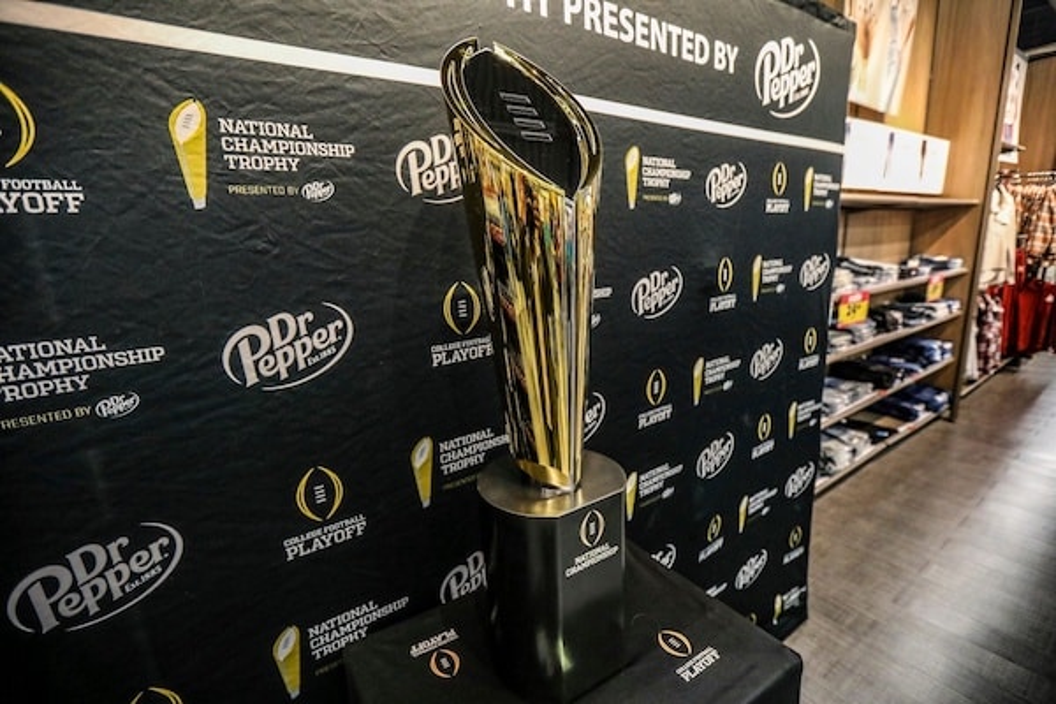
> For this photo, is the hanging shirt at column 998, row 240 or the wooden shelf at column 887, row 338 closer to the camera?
The wooden shelf.
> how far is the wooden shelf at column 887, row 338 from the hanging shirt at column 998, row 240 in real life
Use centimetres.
204.8 centimetres.
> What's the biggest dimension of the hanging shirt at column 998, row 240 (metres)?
0.767 metres.
